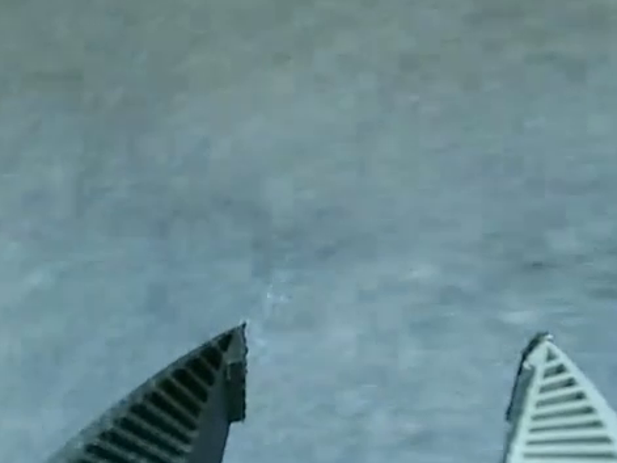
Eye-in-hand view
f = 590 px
In camera coordinates, the bare grey worktop @ (x=248, y=142) has a depth of 0.279 meters.
The spot at pixel (x=339, y=395) lies at roughly 0.228 meters from the camera.
From the lens, the spot at pixel (x=508, y=387) is about 0.214 meters away.
Looking through the camera, the spot at pixel (x=47, y=243) is about 0.290 meters away.
Measured from the camera, the spot at pixel (x=415, y=126) is 0.259 meters away.
The vector from the bare grey worktop @ (x=248, y=142) to the spot at pixel (x=362, y=420) has a length of 0.135 meters.
The Euclidean distance from the spot at pixel (x=415, y=126) to the spot at pixel (x=47, y=243) measures 0.186 meters.
